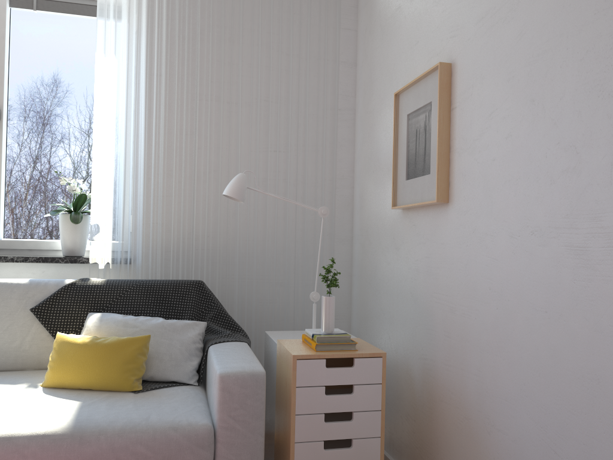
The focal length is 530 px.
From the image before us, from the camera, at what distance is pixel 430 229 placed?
2118 mm

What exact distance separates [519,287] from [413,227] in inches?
29.8

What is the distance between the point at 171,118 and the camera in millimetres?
2741

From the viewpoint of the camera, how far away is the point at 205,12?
2.81 meters

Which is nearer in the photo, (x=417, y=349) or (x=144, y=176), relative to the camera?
(x=417, y=349)

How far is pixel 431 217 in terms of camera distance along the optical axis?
212 cm

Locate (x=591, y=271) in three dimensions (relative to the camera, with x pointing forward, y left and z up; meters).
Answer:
(1.29, -0.69, -0.08)

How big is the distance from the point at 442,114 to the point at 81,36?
2123 millimetres

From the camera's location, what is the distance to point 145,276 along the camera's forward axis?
2.72 m

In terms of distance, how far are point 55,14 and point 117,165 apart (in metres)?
1.00

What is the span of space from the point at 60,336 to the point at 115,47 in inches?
58.7

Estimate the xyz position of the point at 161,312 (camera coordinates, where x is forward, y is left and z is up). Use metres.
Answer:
(2.43, 0.67, -0.33)

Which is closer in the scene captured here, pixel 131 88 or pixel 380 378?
pixel 380 378

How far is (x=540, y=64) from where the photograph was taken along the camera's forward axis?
1.49 meters

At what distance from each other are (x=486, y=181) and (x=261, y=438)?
114 centimetres

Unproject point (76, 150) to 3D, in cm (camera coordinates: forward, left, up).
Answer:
(295, 128, 49)

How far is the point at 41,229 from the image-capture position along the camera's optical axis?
2.91m

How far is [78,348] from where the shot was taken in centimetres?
200

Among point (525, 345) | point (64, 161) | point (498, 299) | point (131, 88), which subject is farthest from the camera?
point (64, 161)

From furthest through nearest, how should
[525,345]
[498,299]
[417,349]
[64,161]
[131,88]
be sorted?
[64,161] > [131,88] > [417,349] > [498,299] > [525,345]

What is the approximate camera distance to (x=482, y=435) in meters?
1.73

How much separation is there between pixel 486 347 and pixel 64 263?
2076 mm

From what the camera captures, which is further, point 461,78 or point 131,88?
point 131,88
